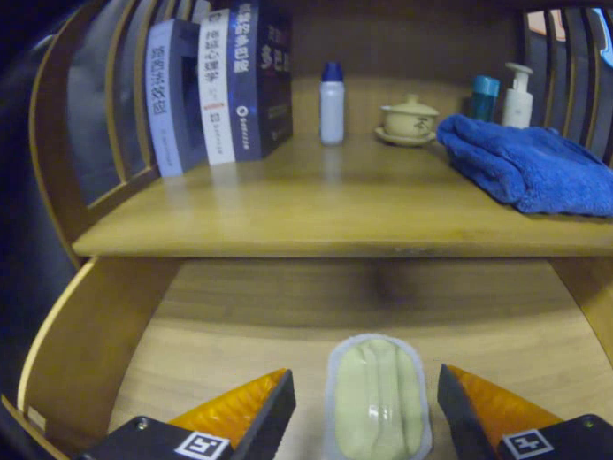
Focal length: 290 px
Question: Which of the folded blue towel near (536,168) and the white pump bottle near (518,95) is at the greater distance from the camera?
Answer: The more distant is the white pump bottle.

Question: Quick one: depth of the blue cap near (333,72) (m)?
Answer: Estimated at 0.329 metres.

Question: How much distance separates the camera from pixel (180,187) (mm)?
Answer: It's roughly 284 millimetres from the lens.

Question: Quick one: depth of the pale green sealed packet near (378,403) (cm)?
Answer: Somewhere near 15.5 centimetres.

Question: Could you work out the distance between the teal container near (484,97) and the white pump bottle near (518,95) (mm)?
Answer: About 62 millimetres.

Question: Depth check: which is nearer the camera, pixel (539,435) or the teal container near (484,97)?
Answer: Should be pixel (539,435).

